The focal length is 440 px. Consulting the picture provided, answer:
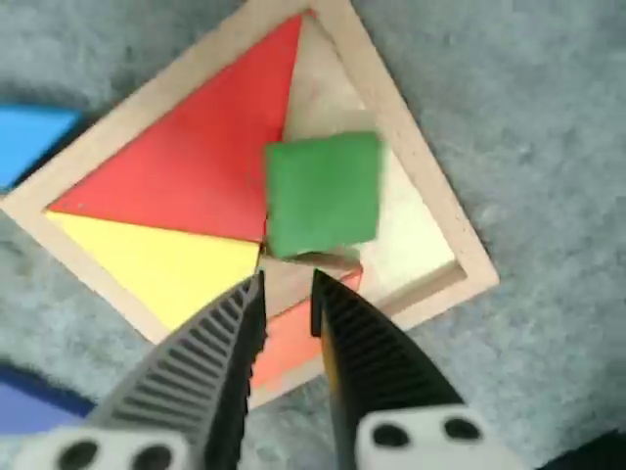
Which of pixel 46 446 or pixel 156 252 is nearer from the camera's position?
pixel 46 446

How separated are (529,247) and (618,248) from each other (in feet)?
0.11

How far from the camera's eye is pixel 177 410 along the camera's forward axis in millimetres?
79

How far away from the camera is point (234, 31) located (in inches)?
4.58

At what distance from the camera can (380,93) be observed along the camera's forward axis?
0.13m

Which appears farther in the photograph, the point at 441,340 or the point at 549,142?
the point at 441,340

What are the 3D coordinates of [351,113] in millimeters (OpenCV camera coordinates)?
(14, -34, 131)

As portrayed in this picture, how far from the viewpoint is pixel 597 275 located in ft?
0.54

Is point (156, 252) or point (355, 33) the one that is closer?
point (355, 33)

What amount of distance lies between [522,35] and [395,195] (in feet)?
0.18

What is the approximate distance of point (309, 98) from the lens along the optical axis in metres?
0.13

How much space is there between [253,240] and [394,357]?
0.222 feet

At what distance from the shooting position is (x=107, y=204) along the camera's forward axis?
0.456 feet

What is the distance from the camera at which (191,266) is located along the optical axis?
5.92 inches

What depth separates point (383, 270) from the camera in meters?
0.16

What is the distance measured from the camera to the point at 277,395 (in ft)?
0.61

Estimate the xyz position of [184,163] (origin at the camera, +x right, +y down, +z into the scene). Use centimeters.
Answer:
(-3.6, -2.0, 13.4)

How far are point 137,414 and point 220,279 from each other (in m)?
0.08

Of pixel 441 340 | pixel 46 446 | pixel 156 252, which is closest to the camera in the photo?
pixel 46 446

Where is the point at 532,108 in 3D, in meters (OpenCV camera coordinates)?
(0.068, -0.036, 0.132)

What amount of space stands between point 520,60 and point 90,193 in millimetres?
132

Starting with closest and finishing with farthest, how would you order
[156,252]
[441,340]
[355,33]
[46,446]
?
[46,446]
[355,33]
[156,252]
[441,340]
